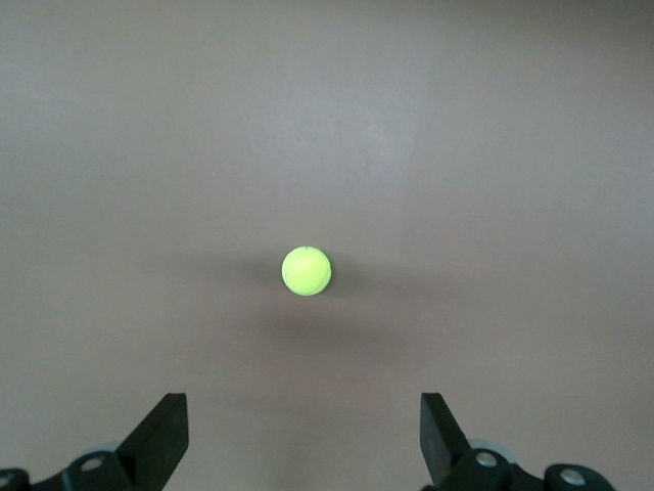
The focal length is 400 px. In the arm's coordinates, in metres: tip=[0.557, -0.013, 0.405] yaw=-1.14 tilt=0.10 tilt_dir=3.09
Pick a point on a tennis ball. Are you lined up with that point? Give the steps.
Tennis ball: at (305, 266)
Spot straight below the gripper: (335, 244)
Error right in the image ≈ -0.039 m
Error up in the image ≈ -0.021 m
Image right, in the arm's axes = (cos(yaw), sin(yaw)) = (cos(-1.14), sin(-1.14)) = (0.418, -0.909)
Image up, in the arm's axes = (-sin(yaw), cos(yaw)) = (0.909, 0.418)
Move = error right × image right + error up × image up = -0.039 × (0.418, -0.909) + (-0.021) × (0.909, 0.418) = (-0.035, 0.027) m
Target = tip + move = (0.557, -0.013) + (-0.035, 0.027) = (0.522, 0.014) m
Distance to move = √((-0.035)² + 0.027²) = 0.044 m
Lined up (within 0.02 m)? 0.044 ≥ 0.02, so no
